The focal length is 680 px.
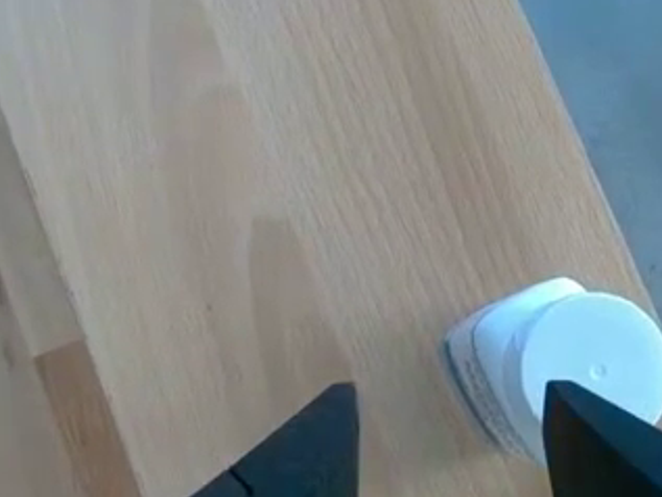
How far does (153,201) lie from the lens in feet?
0.82

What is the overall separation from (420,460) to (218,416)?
72 millimetres

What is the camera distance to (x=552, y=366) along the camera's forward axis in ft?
0.51

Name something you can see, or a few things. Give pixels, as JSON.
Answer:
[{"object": "white bottle", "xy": [564, 368]}]

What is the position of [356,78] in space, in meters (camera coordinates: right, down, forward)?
(0.010, -0.064, 0.259)

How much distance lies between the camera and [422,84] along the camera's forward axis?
0.26 metres

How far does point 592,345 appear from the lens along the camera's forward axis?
157 millimetres

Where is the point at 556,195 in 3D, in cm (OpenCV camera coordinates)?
(8.6, -2.0, 25.3)

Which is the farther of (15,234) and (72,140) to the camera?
(15,234)

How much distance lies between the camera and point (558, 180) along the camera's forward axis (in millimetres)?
254

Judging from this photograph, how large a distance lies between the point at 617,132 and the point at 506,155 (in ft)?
3.81

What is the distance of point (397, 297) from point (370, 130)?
63mm

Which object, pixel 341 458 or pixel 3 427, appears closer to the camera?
pixel 341 458

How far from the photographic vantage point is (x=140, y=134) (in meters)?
0.25

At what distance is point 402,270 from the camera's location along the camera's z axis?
24.6cm

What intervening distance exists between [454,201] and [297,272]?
0.209ft

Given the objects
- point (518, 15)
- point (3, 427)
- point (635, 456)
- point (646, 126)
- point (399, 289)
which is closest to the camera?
point (635, 456)

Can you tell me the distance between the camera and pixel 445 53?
0.860 feet
